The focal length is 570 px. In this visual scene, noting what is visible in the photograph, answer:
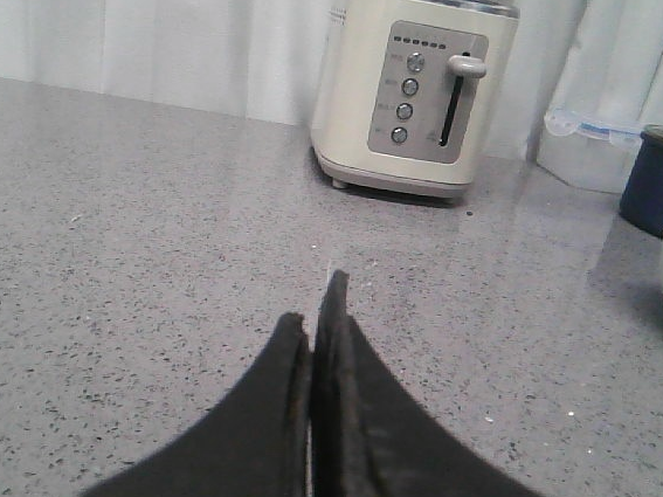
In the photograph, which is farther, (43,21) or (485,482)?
(43,21)

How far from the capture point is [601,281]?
43.6 cm

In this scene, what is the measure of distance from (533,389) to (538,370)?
2.0 cm

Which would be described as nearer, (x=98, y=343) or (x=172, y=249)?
(x=98, y=343)

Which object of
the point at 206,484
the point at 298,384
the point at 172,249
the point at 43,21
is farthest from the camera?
the point at 43,21

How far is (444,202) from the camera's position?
21.56 inches

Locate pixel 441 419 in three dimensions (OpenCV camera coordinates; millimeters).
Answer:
(48, 74, 255)

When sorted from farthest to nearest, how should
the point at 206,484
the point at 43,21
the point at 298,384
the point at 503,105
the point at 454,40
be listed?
the point at 503,105
the point at 43,21
the point at 454,40
the point at 298,384
the point at 206,484

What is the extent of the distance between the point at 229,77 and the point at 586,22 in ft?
1.51

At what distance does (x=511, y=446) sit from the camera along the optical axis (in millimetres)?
247

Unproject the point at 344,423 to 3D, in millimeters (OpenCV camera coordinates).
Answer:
(2, 24, 81)

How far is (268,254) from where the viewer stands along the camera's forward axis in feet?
1.23

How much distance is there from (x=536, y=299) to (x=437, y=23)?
0.23 metres

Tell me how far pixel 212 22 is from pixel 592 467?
0.64 m

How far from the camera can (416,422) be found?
0.263ft

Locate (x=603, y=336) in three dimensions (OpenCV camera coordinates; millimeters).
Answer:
(165, 53, 355)

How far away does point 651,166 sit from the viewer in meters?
0.57

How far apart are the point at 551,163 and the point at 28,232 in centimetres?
61.6

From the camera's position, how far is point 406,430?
0.08 m

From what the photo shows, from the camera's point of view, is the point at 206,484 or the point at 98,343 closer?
the point at 206,484

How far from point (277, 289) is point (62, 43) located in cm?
54.6

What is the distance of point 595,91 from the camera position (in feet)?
2.55

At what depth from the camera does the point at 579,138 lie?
683 millimetres
